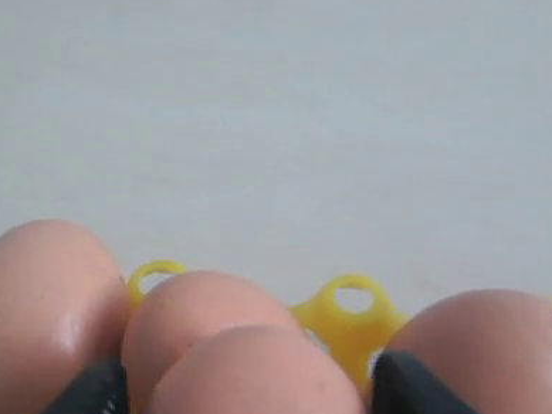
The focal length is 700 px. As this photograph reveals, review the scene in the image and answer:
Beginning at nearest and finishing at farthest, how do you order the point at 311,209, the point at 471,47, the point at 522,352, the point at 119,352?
1. the point at 522,352
2. the point at 119,352
3. the point at 311,209
4. the point at 471,47

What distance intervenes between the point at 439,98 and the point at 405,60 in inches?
0.96

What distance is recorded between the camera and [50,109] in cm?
27.8

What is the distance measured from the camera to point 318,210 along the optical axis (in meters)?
0.241

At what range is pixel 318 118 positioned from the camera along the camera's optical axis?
0.267 metres

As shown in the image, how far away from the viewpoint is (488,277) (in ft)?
0.732

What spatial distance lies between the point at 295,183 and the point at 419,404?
156 millimetres

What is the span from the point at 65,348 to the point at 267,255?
0.097m

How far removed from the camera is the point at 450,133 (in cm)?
25.9

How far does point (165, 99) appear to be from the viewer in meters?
0.277

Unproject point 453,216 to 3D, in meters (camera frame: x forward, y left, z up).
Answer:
(0.238, -0.059, -0.003)

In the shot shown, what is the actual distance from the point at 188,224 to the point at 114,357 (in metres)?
0.092

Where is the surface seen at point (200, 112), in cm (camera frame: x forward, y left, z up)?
(27.2, 2.9, 3.7)

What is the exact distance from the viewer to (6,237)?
16.3 cm

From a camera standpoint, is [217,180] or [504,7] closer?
[217,180]

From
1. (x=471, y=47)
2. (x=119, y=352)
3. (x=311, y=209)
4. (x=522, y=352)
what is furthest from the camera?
(x=471, y=47)

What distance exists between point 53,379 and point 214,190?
0.380 feet

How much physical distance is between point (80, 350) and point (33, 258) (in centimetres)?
2.4

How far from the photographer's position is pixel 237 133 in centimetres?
26.5

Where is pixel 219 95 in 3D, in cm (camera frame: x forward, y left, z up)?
(27.7, 2.3, 4.4)

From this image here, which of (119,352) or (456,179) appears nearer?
(119,352)

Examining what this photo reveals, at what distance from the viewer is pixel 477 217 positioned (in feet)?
0.776
